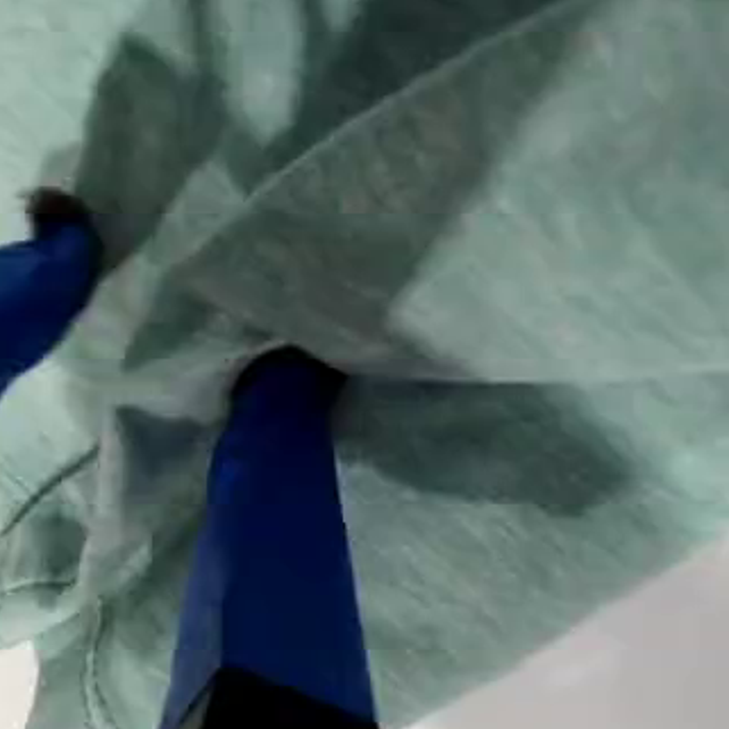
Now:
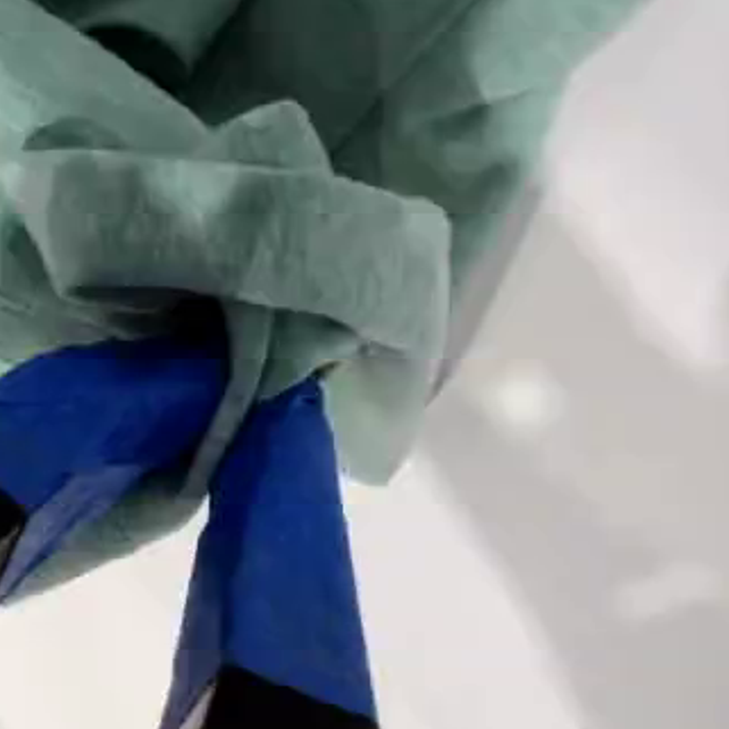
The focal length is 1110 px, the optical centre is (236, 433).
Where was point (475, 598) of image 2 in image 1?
out of view
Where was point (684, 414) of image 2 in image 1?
out of view
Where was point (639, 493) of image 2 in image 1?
out of view
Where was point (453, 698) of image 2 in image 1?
out of view
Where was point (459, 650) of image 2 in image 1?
out of view
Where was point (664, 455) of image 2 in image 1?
out of view
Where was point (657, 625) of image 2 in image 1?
out of view
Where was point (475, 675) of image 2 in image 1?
out of view
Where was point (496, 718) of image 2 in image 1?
out of view
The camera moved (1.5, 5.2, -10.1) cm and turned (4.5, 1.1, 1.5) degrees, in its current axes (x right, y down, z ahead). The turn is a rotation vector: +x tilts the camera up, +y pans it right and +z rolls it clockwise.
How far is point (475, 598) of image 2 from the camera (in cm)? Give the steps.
Match in image 1: out of view, so can't triangulate
Estimated depth ≈ 23.9 cm
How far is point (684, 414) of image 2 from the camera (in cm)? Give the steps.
Match in image 1: out of view, so can't triangulate
Estimated depth ≈ 19.9 cm
